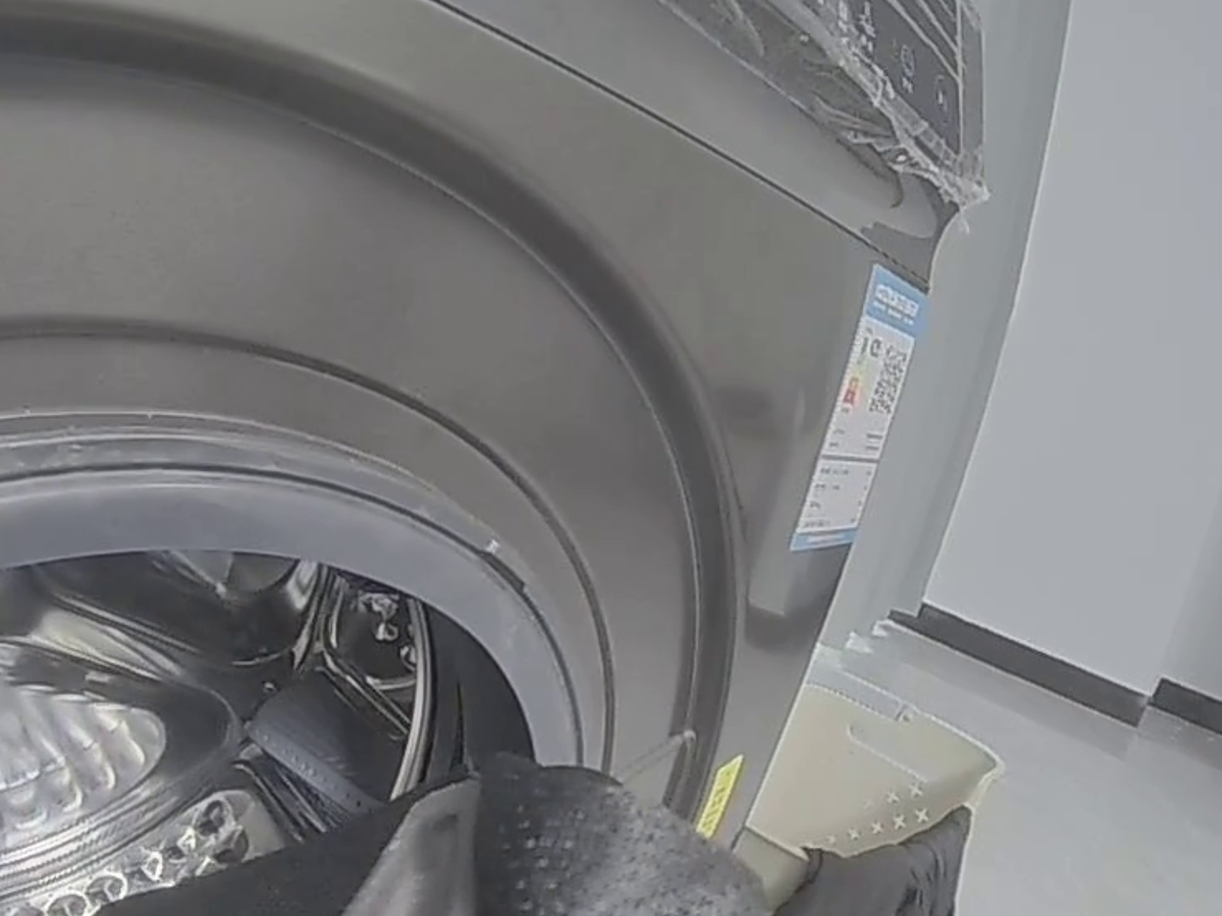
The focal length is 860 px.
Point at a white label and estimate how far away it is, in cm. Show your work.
Position in the image: (895, 313)
Edges: (822, 547), (902, 279)
Apparent size = sqrt((902 - 822)^2 + (547 - 279)^2) = 280 px
Physical size: about 11.4 cm
Depth = focal length * physical size / apparent size = 860 * 11.4 / 280 = 35.0 cm
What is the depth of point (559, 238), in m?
0.20
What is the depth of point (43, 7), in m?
0.12
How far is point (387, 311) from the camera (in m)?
0.18
